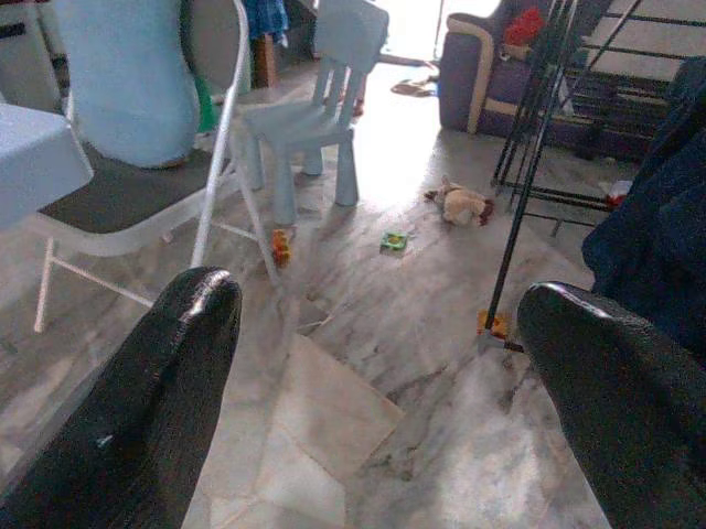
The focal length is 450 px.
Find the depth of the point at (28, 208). 29.8 cm
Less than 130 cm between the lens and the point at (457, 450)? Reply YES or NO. YES
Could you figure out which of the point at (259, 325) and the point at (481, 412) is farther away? the point at (259, 325)
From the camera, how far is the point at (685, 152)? 43.4 cm
